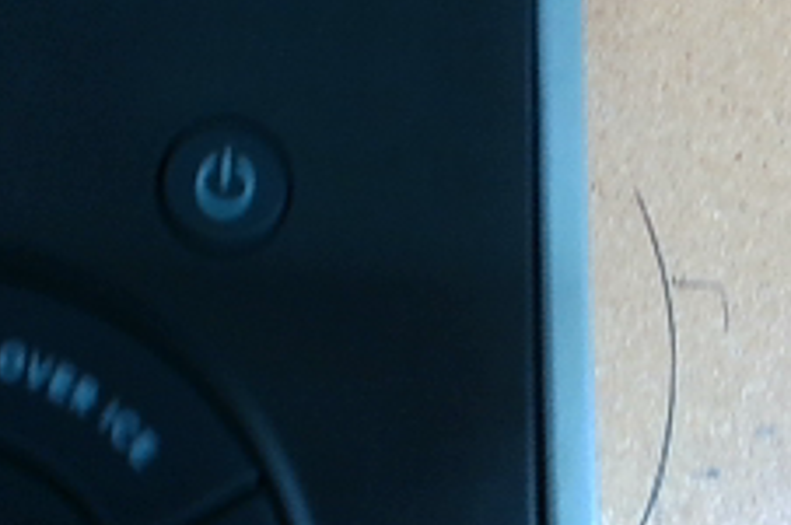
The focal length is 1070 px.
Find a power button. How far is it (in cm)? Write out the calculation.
Pixel: (225, 180)
Edges: (162, 185), (288, 185)
Size in pixels = 288 - 162 = 126 px
True size ≈ 1.2 cm
Depth = focal length × true size / size in pixels = 1070 × 1.2 / 126 = 10.2 cm
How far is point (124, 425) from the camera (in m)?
0.09
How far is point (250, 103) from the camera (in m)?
0.10
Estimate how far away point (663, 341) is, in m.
0.43
